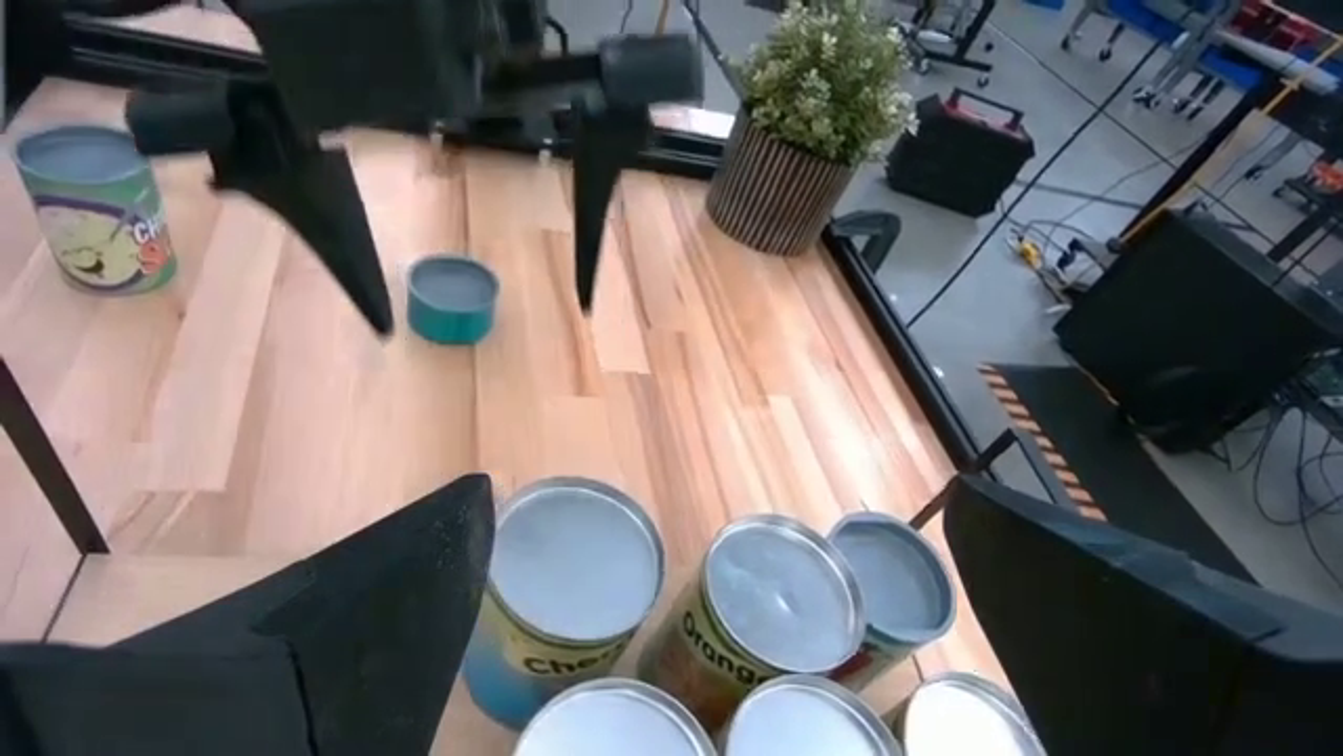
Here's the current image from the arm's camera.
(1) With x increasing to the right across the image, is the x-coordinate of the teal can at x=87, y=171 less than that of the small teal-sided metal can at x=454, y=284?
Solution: yes
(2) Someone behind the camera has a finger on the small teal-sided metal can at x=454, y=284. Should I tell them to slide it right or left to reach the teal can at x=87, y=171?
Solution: left
